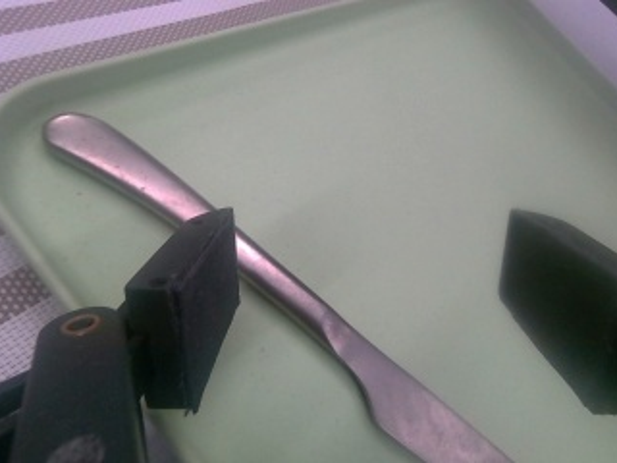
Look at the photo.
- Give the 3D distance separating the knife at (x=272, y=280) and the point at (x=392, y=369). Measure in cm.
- 5.1 centimeters
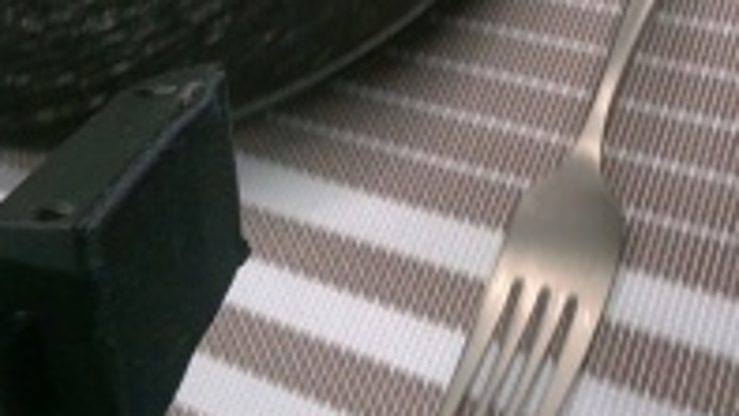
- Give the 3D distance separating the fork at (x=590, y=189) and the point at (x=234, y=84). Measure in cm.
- 8.3 centimeters
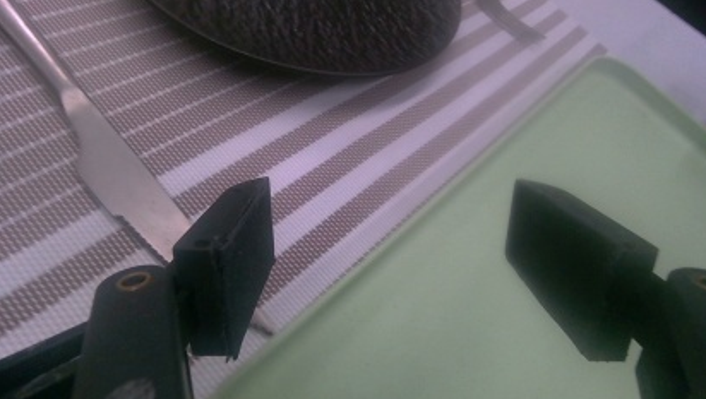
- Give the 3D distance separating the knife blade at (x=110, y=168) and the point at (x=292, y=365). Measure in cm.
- 10.5 centimeters
